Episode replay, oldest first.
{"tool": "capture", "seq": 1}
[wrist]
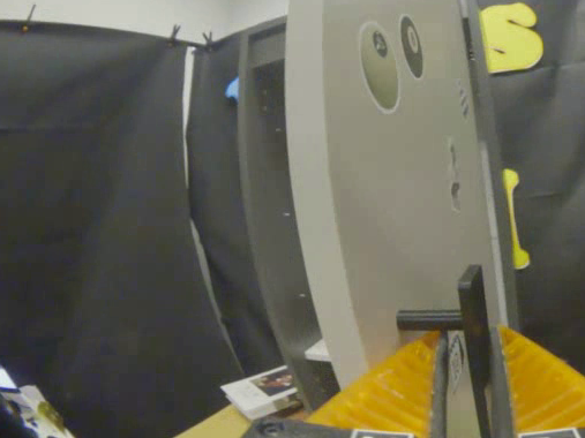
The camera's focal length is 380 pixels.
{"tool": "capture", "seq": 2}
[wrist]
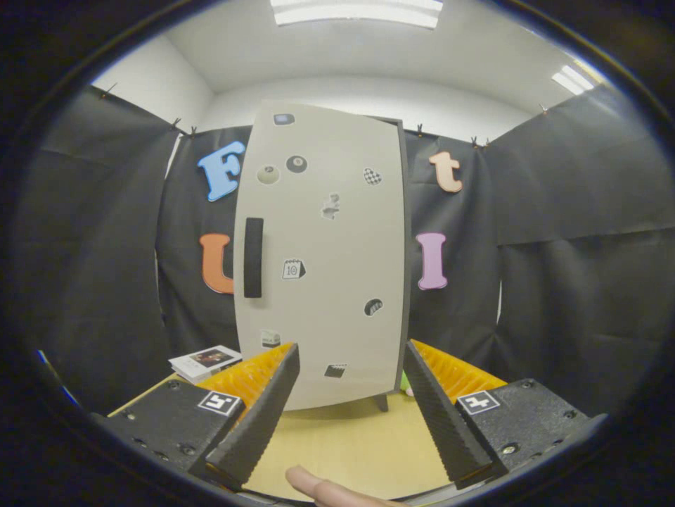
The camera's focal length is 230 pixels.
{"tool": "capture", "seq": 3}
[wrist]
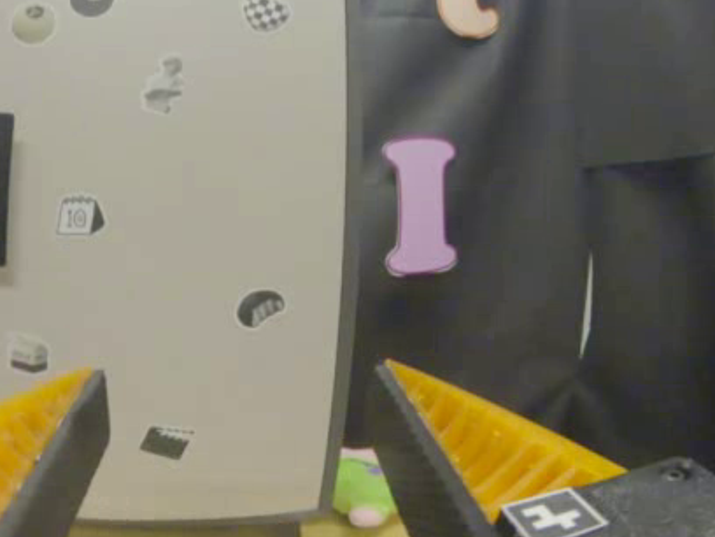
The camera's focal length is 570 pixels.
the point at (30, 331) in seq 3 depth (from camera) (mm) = 460
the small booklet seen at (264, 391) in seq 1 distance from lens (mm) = 854
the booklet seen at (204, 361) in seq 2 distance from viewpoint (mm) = 572
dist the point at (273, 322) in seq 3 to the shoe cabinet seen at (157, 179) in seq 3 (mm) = 187
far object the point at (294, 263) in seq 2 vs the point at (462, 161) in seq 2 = point at (462, 161) in seq 2
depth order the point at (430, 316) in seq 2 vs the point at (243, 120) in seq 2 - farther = point at (243, 120) in seq 2
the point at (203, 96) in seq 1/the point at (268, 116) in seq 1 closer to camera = point at (268, 116) in seq 1
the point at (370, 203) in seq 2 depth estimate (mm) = 471
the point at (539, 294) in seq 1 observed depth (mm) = 824
